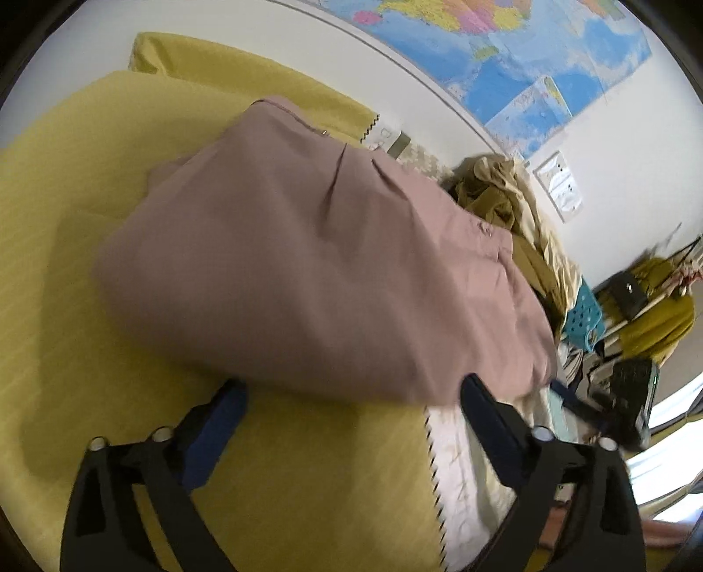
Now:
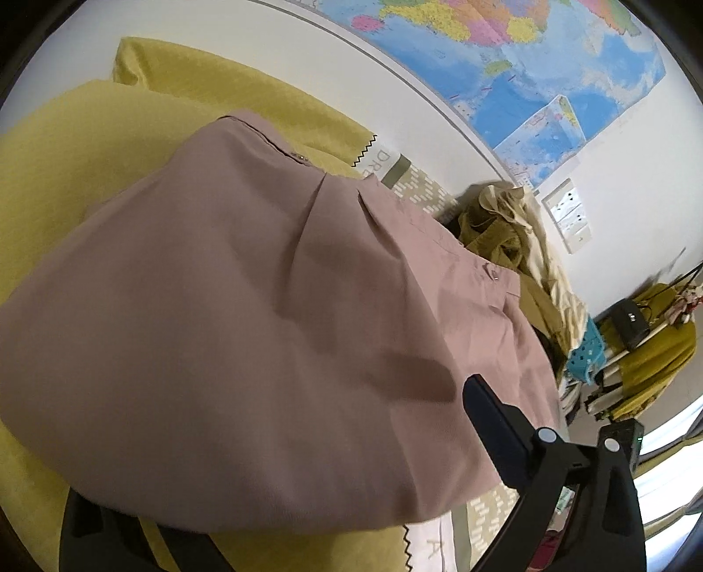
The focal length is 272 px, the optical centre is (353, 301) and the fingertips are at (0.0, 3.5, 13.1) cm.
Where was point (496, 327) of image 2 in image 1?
[491, 270]
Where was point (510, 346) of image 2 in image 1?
[505, 288]
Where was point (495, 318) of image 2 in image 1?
[490, 263]
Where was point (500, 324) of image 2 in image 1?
[494, 268]
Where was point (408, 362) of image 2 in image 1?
[420, 281]
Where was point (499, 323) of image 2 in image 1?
[494, 267]
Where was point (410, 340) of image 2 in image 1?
[420, 268]
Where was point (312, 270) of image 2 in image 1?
[343, 210]
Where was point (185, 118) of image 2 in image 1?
[217, 103]
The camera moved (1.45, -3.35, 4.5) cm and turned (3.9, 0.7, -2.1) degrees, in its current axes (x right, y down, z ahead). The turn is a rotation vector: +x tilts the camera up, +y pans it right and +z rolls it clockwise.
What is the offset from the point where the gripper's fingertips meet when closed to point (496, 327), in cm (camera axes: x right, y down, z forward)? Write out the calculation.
In image 1: (491, 270)
Lens distortion: too large to triangulate
Depth ≈ 24.8 cm
Right of the camera ≈ 14.4 cm
Down from the camera ≈ 2.6 cm
Offset = (right, down, depth) - fingertips = (14.4, 2.6, 24.8) - (0.0, 3.5, 13.1) = (14.4, -0.9, 11.7) cm
If I closed now, would that point be between the fingertips? no
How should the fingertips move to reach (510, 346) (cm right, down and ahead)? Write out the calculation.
In image 1: (505, 288)
Lens distortion: too large to triangulate
Depth ≈ 26.2 cm
Right of the camera ≈ 17.4 cm
Down from the camera ≈ 4.9 cm
Offset = (right, down, depth) - fingertips = (17.4, 4.9, 26.2) - (0.0, 3.5, 13.1) = (17.4, 1.4, 13.1) cm
If I closed now, would that point be between the fingertips? no
